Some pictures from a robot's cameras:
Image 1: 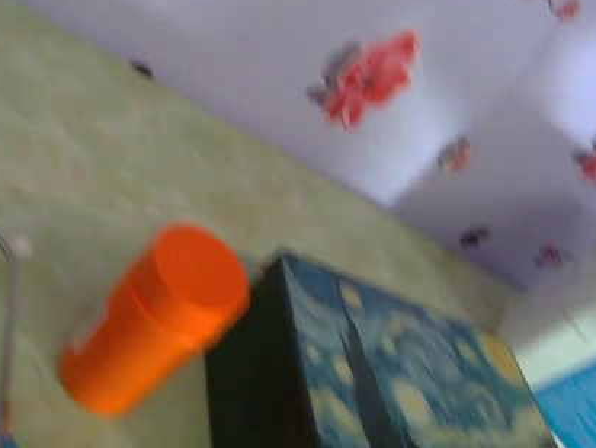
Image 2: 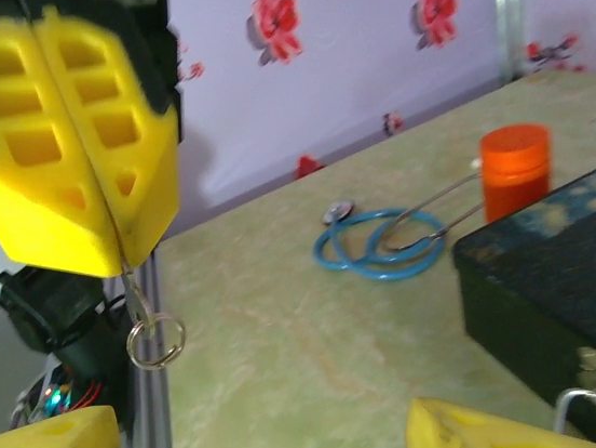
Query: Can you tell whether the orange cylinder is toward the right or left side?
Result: Right
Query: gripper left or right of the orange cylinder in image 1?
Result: Right
